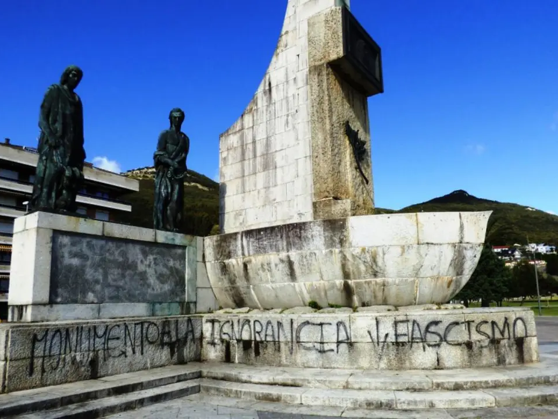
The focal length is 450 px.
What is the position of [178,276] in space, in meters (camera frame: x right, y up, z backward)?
(-2.29, -1.53, -10.29)

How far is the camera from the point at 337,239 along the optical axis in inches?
340

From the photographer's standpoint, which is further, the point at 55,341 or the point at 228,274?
the point at 228,274

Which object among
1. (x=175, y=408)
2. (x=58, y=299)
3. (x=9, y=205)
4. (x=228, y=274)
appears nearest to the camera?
(x=175, y=408)

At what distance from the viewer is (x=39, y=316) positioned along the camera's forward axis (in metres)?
7.67

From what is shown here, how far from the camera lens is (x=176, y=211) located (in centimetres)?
1074

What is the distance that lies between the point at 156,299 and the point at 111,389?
9.20ft

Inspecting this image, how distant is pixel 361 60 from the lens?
37.9ft

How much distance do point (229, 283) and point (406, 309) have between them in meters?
4.05

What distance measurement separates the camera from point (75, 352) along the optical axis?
7592 mm

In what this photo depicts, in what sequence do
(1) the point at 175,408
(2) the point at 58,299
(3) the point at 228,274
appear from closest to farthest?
1. (1) the point at 175,408
2. (2) the point at 58,299
3. (3) the point at 228,274

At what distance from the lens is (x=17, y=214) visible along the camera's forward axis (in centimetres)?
4645

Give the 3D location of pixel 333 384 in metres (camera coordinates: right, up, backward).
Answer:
(0.88, -2.80, -7.19)

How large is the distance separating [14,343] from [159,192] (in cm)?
467

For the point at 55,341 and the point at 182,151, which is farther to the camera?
the point at 182,151

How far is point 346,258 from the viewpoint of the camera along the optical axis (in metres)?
8.55

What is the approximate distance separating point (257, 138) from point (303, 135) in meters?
1.44

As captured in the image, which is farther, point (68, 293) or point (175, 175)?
point (175, 175)

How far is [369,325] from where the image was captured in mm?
7894

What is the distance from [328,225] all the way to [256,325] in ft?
8.00

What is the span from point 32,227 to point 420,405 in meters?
6.91

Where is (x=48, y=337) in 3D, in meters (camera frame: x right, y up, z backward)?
(-3.70, -2.05, -7.29)

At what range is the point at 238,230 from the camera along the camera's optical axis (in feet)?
38.4
